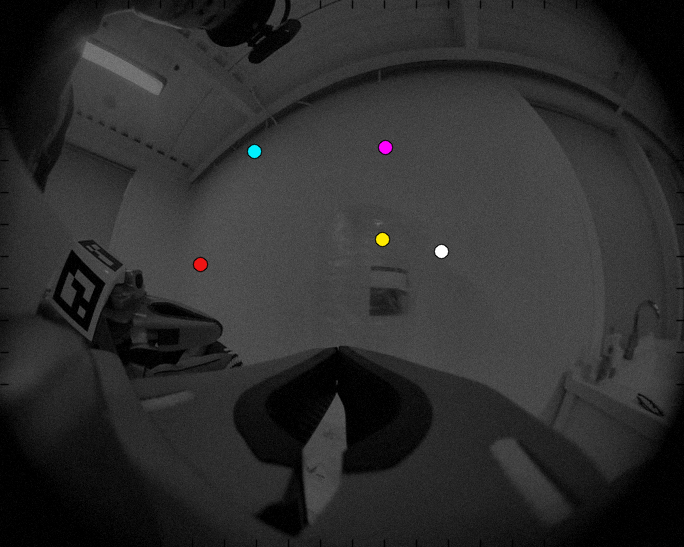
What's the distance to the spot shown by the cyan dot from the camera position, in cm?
132.9

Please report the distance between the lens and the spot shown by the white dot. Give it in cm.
54.0

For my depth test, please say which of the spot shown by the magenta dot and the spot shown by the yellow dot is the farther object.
spot shown by the magenta dot

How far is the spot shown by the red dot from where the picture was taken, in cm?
134.5

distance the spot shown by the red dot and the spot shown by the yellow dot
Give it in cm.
180.0

